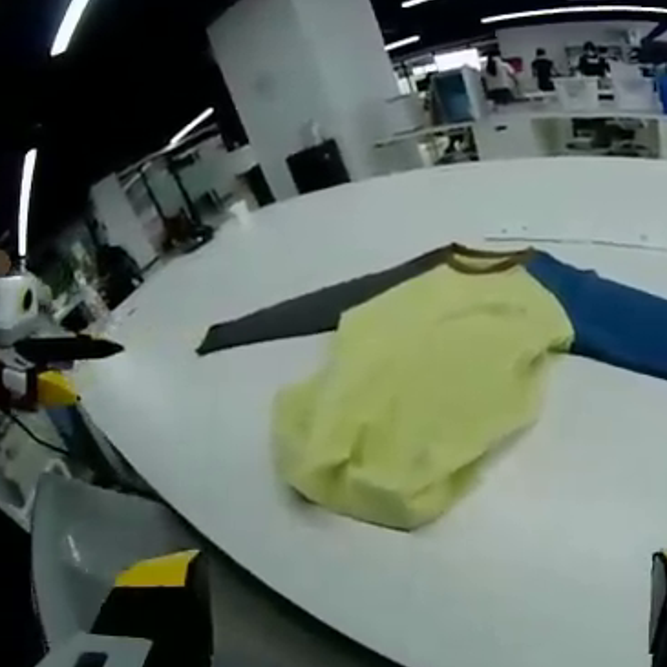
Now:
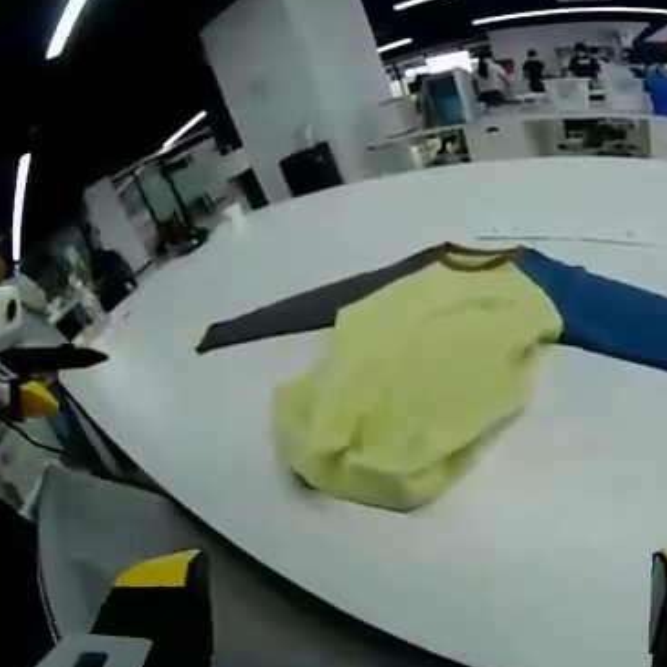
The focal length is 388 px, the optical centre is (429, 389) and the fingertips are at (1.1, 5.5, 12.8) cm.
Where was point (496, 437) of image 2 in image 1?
[503, 453]
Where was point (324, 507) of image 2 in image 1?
[324, 523]
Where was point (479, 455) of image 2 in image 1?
[485, 472]
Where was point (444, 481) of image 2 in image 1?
[449, 499]
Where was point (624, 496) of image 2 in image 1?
[633, 515]
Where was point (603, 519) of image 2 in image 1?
[612, 539]
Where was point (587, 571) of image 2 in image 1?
[594, 593]
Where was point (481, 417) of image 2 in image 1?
[488, 432]
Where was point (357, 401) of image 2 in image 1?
[360, 409]
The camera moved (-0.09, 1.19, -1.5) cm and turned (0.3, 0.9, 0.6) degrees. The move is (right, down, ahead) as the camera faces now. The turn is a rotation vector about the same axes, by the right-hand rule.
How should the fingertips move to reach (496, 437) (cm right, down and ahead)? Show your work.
Same point in image 1: (503, 453)
Lens distortion: small
Corrected for the turn = (503, 453) rotated by (-0.3, -0.9, -0.6) degrees = (497, 454)
Shift in y = 454 - 437 = 17 px
Pixels from centre = 454 - 389 = 65 px
Depth = (focal length × move down - pixels from centre × move ahead) / shift = (388 × 1.19 - 65 × (-1.5)) / 17 = (461.72 - (-97.5)) / 17 = 559.22 / 17 = 32.9 cm
Right of the camera = (x - centre x) × depth / focal length = (496 - 429) × 32.9 / 388 = 5.7 cm
Down from the camera = (y - centre y) × depth / focal length = (437 - 389) × 32.9 / 388 = 4.1 cm
From the fingertips = (right, down, depth) - fingertips = (5.7, 4.1, 32.9) - (1.1, 5.5, 12.8) = (4.6, -1.4, 20.1) cm
If I closed now, would that point be between the fingertips? no
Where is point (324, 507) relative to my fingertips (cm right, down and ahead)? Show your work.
Same point in image 1: (324, 523)
Lens distortion: too large to triangulate
Depth by eye ≈ 31.4 cm
Right of the camera ≈ -9.0 cm
Down from the camera ≈ 10.1 cm
From the fingertips = (right, down, depth) - fingertips = (-9.0, 10.1, 31.4) - (1.1, 5.5, 12.8) = (-10.1, 4.6, 18.6) cm
If I closed now, would that point be between the fingertips? no
